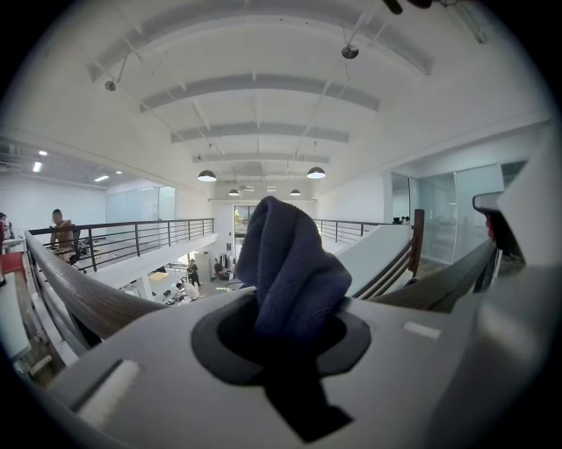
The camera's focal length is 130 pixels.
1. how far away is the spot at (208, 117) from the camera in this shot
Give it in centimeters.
Somewhere near 223.1 cm.
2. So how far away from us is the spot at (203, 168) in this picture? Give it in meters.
Maybe 4.587 m.
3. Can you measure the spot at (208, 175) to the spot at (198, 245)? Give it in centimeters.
301.3 cm
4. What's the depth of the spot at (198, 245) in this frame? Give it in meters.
Maybe 4.498 m.
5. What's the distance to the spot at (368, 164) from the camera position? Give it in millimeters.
Around 2481 mm.
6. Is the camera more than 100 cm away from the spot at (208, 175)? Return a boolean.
true
